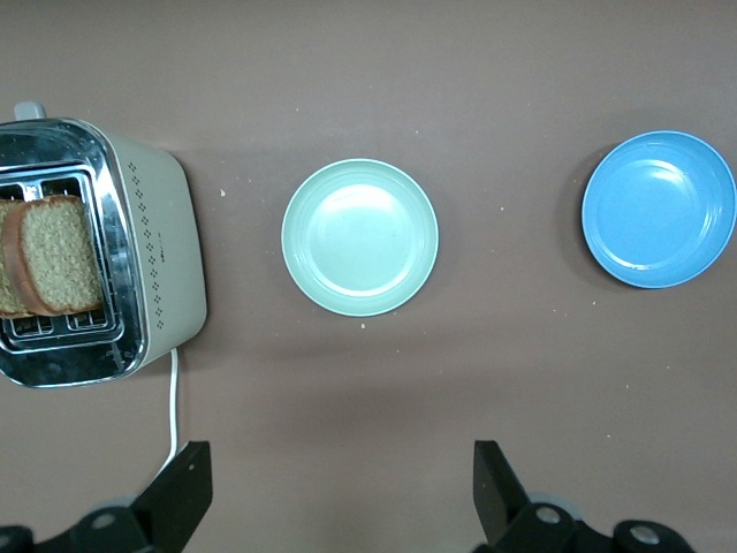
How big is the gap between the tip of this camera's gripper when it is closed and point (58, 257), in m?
0.362

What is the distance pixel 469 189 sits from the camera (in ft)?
1.910

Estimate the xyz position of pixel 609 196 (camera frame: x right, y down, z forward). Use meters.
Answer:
(0.308, -0.110, 0.575)

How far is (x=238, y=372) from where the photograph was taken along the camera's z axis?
2.005 ft

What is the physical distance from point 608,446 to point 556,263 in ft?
0.895

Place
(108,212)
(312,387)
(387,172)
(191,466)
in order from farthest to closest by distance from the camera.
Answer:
(312,387) → (387,172) → (108,212) → (191,466)

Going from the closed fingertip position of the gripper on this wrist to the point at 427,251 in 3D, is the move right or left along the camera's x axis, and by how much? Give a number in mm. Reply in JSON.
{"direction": "right", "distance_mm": 81}

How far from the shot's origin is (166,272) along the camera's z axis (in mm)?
474

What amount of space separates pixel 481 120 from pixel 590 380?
1.251 feet

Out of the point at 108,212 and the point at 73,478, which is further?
the point at 73,478

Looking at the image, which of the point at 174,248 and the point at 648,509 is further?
the point at 648,509

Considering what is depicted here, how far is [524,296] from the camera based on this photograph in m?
0.598

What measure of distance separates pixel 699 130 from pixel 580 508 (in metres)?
0.539

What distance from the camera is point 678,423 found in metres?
0.619

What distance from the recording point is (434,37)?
560 mm

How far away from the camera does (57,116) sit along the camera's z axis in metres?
0.571

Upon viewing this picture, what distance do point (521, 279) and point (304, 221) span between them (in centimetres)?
29.6

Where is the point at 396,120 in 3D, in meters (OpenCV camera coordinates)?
(0.031, -0.207, 0.572)

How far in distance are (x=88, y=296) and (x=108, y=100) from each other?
11.95 inches

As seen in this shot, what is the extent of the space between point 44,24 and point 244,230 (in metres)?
0.355

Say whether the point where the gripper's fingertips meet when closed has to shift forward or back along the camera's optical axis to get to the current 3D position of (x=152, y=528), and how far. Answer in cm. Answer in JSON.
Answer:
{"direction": "back", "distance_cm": 5.2}

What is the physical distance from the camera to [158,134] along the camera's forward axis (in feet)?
1.882

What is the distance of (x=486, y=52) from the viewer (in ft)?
1.843

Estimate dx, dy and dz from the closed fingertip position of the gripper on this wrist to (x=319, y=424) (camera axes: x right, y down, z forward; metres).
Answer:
(-0.063, 0.137, 0.456)

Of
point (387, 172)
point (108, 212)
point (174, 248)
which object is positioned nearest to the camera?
point (108, 212)

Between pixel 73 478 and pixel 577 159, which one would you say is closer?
pixel 577 159

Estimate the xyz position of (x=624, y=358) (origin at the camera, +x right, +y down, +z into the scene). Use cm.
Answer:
(34.6, 10.6, 60.8)
